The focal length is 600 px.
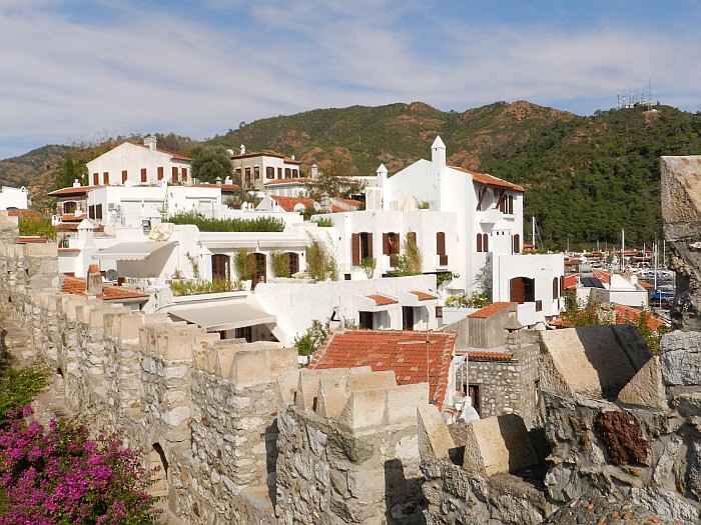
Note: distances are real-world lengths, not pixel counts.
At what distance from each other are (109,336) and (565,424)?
9.10m

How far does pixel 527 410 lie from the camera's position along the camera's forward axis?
1744 centimetres

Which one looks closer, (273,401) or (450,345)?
(273,401)

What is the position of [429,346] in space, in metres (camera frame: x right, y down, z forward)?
(1.71, 1.83, 13.03)

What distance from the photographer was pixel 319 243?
31719 millimetres

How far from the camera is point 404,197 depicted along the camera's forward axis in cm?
3488

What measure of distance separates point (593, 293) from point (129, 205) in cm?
2694

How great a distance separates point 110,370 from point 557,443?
908 centimetres

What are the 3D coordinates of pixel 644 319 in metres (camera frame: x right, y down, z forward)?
(10.21, 1.98, 20.83)

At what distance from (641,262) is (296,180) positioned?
101 ft

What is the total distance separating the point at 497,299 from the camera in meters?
30.3

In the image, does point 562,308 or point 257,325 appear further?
point 562,308

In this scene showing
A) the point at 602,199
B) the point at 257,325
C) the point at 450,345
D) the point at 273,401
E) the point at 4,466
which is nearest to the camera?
the point at 273,401

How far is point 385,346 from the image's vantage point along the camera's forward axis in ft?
44.2

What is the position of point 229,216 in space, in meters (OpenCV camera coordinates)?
(-6.52, -2.49, 32.41)

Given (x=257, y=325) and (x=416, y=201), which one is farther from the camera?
(x=416, y=201)

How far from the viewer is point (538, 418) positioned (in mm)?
3361

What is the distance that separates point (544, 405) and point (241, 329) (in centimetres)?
2353

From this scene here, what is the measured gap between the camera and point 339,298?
2616 centimetres

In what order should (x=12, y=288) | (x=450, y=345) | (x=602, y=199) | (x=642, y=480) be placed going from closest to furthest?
(x=642, y=480), (x=450, y=345), (x=12, y=288), (x=602, y=199)

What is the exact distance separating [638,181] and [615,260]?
16472 millimetres

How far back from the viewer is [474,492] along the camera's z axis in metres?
3.12

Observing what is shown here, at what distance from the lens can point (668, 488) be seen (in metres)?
2.33
